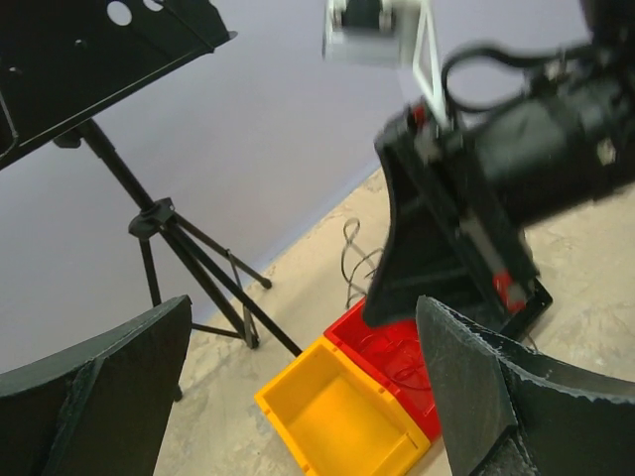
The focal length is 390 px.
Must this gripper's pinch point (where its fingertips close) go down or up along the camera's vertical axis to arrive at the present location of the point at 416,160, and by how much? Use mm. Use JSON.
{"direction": "up", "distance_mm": 59}

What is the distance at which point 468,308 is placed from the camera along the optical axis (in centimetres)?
20.1

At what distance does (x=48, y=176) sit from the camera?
1.889ft

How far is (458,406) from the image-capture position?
104 mm

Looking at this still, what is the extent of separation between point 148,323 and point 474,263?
13.4cm

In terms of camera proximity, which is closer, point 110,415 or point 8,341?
point 110,415

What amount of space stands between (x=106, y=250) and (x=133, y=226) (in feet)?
0.754

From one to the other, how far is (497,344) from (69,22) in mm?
454

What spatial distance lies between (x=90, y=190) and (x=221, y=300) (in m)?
0.281

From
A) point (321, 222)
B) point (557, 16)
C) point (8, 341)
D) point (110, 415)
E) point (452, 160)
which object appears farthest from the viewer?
point (321, 222)

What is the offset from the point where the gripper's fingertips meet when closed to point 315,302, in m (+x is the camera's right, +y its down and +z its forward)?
(-0.008, 0.085, 0.541)

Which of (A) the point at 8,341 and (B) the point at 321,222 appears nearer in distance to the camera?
(A) the point at 8,341

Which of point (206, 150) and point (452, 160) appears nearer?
point (452, 160)

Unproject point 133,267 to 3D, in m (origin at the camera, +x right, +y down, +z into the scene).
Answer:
(-0.339, 0.046, 0.685)

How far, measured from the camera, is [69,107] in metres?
0.363

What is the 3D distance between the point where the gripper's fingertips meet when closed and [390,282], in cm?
8.0

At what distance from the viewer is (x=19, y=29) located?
0.337 meters

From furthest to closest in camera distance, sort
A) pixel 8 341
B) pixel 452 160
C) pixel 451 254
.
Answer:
pixel 8 341 → pixel 451 254 → pixel 452 160

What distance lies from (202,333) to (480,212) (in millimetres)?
673

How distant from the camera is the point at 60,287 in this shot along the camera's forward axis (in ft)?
2.027

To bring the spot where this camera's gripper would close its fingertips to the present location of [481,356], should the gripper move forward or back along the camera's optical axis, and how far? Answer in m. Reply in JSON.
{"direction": "back", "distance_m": 0.059}

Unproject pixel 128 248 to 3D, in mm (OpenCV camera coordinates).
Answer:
(-341, 13, 672)

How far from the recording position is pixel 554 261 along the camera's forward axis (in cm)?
57.1

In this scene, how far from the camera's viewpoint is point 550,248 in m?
0.591

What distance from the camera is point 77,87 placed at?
0.368 m

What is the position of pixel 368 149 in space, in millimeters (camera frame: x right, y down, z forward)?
(114, -235, 986)

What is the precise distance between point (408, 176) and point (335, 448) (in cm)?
41.9
